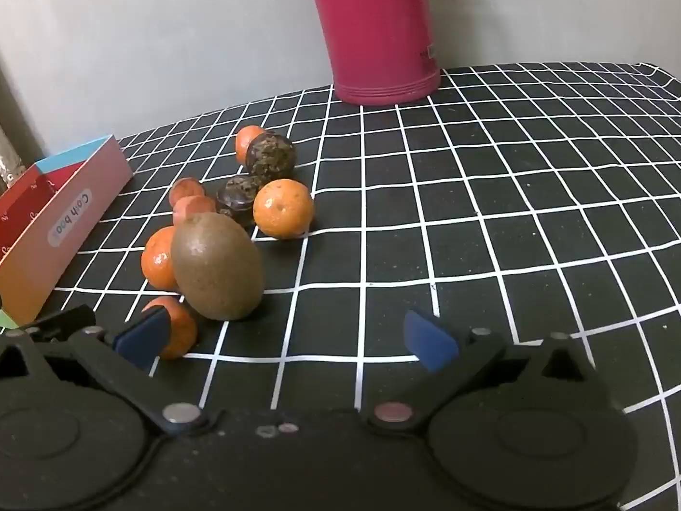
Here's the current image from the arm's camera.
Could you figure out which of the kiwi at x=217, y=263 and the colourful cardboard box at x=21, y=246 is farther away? That would be the colourful cardboard box.
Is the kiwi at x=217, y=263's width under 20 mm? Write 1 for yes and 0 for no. 0
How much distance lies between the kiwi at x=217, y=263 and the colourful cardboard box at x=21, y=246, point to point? Approximately 22.5 cm.
